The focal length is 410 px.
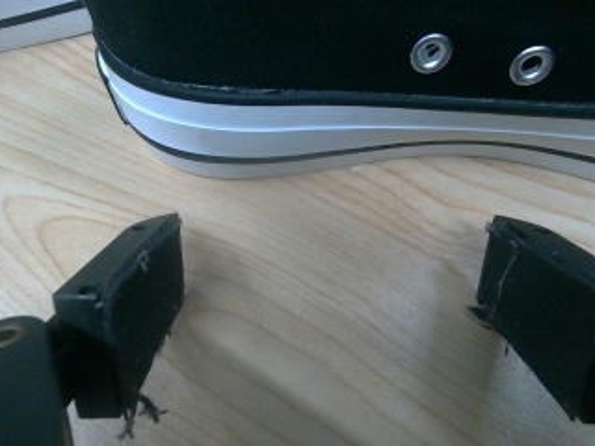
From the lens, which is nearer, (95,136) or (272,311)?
(272,311)

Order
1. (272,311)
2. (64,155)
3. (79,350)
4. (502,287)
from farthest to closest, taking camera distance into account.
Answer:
1. (64,155)
2. (272,311)
3. (502,287)
4. (79,350)

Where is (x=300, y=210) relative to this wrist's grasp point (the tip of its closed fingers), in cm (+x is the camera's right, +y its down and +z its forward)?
(-0.6, -1.0, 0.3)

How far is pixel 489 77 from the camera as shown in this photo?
0.090 m

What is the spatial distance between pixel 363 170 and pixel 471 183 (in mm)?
32

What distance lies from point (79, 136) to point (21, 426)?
0.353ft

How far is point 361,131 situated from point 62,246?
3.42 inches

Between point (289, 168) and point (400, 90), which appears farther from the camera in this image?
point (289, 168)

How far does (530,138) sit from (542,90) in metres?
0.016

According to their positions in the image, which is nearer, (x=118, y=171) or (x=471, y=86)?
(x=471, y=86)

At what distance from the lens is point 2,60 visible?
5.68 inches

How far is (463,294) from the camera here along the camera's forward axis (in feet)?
0.344

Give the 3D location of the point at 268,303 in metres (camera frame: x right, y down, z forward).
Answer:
(-0.007, 0.021, 0.103)

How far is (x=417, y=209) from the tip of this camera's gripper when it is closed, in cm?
2.9

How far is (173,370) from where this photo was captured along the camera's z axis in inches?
3.76

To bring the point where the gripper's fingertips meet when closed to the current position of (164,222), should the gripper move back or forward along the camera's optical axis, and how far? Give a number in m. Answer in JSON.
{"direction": "back", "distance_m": 0.027}

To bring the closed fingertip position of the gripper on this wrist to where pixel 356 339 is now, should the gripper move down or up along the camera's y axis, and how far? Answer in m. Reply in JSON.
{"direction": "down", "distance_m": 0.022}

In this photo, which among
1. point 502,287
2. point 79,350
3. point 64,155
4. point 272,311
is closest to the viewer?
point 79,350

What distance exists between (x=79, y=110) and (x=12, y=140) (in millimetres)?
22

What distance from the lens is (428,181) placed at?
12.1cm

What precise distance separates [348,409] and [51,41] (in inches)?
6.37

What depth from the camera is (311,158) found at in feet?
0.380

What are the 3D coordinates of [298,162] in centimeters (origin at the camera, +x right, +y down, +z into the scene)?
(0.0, -1.7, 11.6)

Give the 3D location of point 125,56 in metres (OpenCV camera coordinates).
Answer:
(-0.041, -0.040, 0.096)

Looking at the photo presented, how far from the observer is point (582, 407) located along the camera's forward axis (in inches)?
2.54

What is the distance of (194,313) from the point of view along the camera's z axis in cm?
10.2

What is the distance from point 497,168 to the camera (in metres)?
0.123
